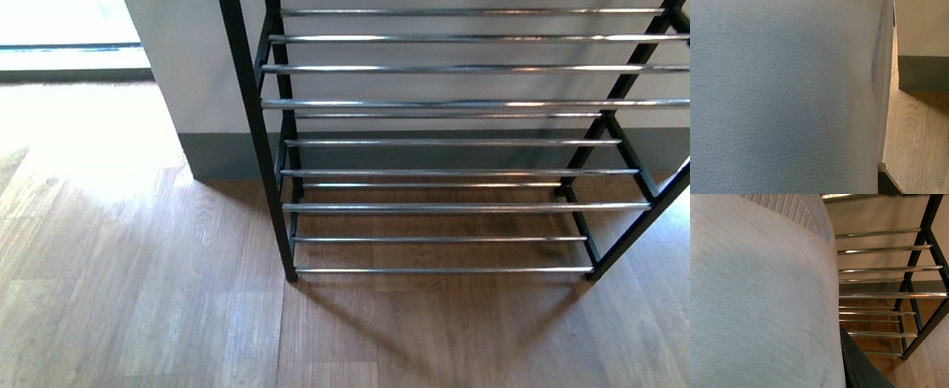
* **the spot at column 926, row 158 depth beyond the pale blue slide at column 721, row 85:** 58.4 cm
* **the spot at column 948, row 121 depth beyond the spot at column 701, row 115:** 62.5 cm
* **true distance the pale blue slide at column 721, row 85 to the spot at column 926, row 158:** 64.0 cm
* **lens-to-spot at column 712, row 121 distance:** 5.9 cm
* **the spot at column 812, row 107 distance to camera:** 6.1 cm
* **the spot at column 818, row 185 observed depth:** 6.2 cm
